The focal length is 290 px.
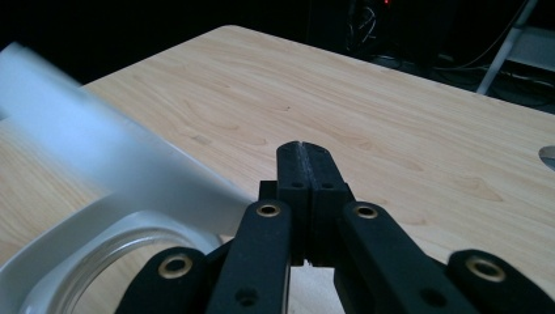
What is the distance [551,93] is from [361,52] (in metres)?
0.959

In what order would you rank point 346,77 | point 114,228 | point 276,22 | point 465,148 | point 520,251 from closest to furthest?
point 114,228, point 520,251, point 465,148, point 346,77, point 276,22

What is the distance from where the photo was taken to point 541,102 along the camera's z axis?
53.82 inches

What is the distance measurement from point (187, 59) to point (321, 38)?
137.1cm

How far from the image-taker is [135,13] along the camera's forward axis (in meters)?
0.833

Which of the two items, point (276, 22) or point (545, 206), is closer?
point (545, 206)

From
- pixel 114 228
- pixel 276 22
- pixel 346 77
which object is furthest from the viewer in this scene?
pixel 276 22

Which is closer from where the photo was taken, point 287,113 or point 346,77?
point 287,113

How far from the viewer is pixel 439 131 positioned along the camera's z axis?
1.046 feet

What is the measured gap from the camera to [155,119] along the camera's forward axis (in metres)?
0.349

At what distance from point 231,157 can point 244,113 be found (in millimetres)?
78

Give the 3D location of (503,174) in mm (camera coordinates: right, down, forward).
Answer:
(217, 17, 270)

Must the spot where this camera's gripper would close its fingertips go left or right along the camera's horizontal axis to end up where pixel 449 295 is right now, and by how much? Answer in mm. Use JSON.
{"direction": "right", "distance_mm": 20}

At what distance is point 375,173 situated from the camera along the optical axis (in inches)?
10.85

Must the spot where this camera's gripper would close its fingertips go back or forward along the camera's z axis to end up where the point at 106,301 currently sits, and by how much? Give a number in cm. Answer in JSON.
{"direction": "forward", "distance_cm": 8.5}

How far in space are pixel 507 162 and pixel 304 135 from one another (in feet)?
0.672

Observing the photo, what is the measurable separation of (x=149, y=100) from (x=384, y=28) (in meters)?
1.633

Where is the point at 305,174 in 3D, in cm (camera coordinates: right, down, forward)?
(0.9, 0.6, 8.9)

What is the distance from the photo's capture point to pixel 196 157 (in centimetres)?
29.9

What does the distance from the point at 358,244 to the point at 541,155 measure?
0.342 meters

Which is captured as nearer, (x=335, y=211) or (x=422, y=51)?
(x=335, y=211)

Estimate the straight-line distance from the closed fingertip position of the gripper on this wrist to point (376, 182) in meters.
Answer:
0.177

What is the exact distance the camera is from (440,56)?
61.43 inches

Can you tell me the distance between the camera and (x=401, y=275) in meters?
0.051

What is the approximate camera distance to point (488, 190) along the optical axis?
0.842ft

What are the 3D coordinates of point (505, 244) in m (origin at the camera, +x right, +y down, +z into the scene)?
(0.178, 0.068, 0.219)

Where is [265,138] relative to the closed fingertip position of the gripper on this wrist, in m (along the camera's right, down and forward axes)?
(-0.022, -0.027, 0.205)
